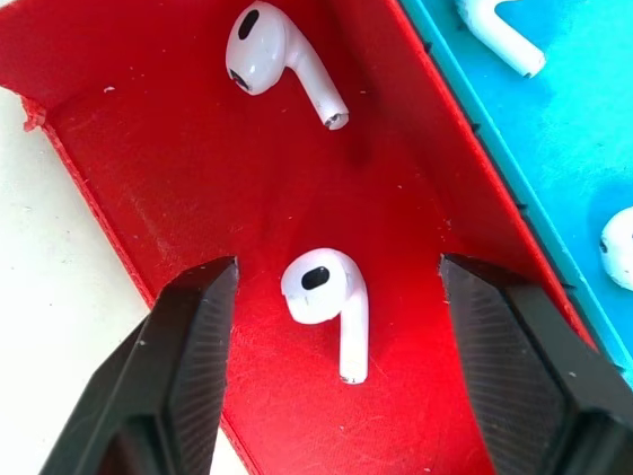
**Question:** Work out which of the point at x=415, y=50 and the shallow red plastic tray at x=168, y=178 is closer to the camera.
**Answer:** I'd say the point at x=415, y=50.

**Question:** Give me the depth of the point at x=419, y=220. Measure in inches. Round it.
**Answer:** Roughly 4 in.

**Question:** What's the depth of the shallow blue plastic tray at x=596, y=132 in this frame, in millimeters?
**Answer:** Its depth is about 106 mm.

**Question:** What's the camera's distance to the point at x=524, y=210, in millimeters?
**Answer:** That's 75 mm.

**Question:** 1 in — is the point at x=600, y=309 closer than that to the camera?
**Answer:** nope

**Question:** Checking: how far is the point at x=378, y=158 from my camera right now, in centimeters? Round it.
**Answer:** I'd estimate 11 cm.

